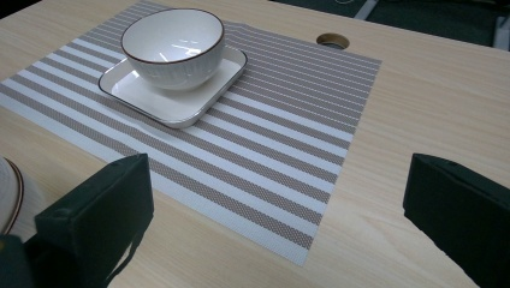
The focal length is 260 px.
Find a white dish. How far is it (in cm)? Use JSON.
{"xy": [175, 107], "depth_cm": 31.3}
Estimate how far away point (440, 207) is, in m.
0.074
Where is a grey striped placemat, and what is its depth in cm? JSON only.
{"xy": [247, 166], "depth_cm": 26.3}
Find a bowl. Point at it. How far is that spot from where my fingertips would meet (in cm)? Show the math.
Where the fingertips would meet: at (275, 158), depth ≈ 11.2 cm
Bowl: at (172, 42), depth ≈ 33.8 cm
Ahead = object depth − fingertip depth = 33.8 − 11.2 = 22.6 cm
Right of the fingertips ≈ -11.5 cm
Down from the fingertips ≈ -13.8 cm
Distance = √(ahead² + right² + down²) = √(22.6² + (-11.5)² + (-13.8)²) = 28.9 cm
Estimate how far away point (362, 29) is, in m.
0.418
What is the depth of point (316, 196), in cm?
24.2
